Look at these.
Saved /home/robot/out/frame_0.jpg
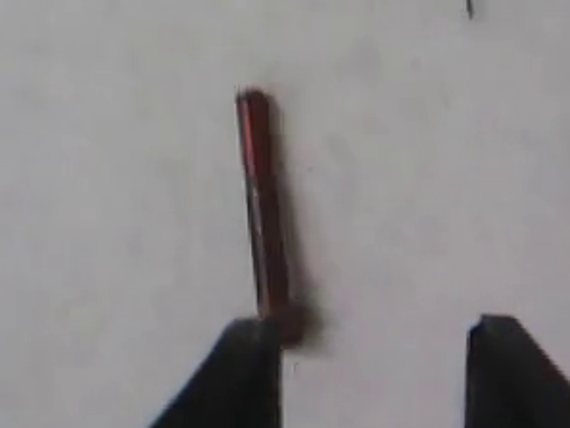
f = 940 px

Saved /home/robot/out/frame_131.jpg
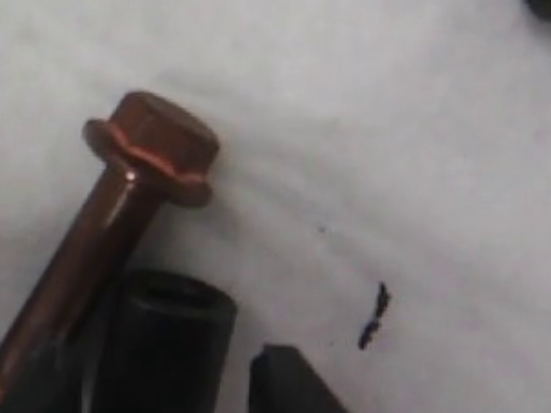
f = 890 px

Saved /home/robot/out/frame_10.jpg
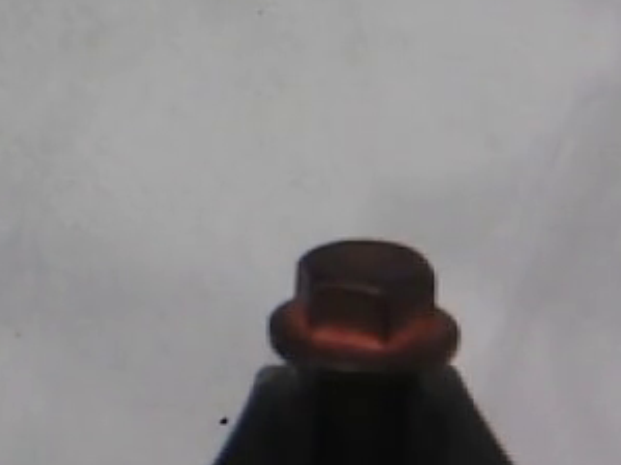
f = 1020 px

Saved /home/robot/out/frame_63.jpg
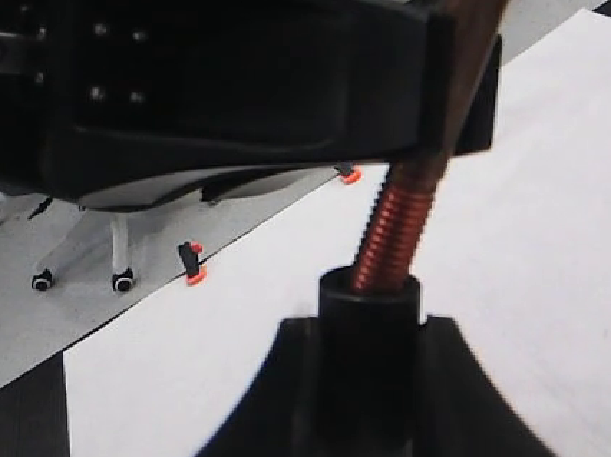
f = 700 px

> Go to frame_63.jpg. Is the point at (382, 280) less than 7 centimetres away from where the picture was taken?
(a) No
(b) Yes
a
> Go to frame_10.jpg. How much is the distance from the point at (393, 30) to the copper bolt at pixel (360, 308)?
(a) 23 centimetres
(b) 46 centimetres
a
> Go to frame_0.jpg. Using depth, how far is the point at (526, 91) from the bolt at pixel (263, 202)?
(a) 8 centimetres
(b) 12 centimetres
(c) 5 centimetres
a
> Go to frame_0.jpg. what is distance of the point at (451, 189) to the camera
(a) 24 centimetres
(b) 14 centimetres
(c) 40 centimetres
a
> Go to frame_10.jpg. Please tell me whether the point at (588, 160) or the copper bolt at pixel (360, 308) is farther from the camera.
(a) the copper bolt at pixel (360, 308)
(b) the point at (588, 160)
b
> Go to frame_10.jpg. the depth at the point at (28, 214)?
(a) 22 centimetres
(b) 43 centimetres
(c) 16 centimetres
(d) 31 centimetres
d
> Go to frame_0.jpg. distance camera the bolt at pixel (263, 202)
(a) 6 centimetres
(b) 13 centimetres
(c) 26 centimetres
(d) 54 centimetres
c
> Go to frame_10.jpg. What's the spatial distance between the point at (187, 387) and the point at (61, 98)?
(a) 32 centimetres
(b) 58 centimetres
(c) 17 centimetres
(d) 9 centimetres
d
